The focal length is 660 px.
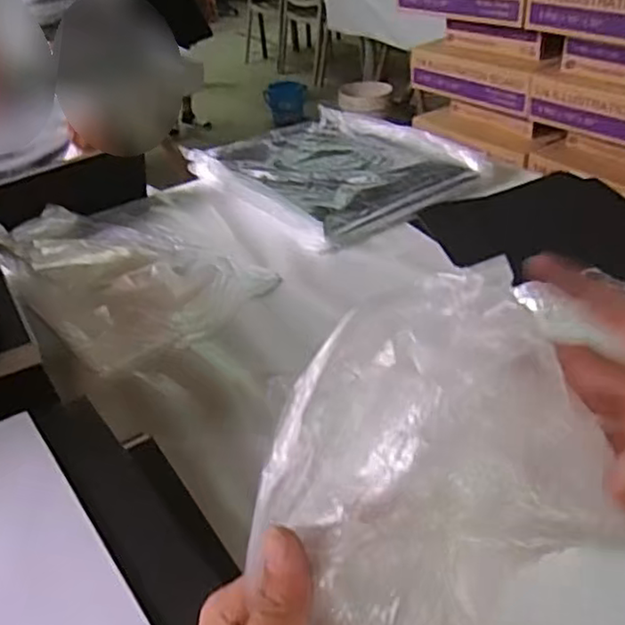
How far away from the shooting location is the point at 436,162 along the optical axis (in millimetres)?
1296

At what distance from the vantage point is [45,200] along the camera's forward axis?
3.951 feet

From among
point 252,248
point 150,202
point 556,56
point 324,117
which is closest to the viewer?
point 252,248

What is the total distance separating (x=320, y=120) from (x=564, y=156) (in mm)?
889

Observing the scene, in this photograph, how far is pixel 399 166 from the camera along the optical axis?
131.7 cm

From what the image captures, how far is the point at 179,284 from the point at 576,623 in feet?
2.358

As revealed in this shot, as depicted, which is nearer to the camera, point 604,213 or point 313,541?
point 313,541

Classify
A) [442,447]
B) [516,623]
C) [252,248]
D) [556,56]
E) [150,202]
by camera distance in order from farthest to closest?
[556,56], [150,202], [252,248], [516,623], [442,447]

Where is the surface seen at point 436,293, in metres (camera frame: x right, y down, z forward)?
(0.039, -0.006, 0.208)

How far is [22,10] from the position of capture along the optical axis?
196.9cm

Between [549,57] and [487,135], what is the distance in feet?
1.126

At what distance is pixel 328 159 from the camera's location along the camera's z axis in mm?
1384

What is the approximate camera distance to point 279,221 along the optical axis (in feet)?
3.763

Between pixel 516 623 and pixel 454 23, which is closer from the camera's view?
pixel 516 623

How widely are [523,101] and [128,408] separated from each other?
1547mm

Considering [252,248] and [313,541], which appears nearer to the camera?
[313,541]

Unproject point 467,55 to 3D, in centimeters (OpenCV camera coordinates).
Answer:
(47.8, -79.1, 203.3)

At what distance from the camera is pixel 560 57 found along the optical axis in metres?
1.806

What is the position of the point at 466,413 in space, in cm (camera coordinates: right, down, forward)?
(4.9, 3.2, 21.1)

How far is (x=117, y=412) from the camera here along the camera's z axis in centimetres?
88.0

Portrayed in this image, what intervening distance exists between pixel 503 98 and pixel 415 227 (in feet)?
3.379

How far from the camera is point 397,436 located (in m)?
0.216

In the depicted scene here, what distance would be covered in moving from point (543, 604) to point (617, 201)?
0.826 metres
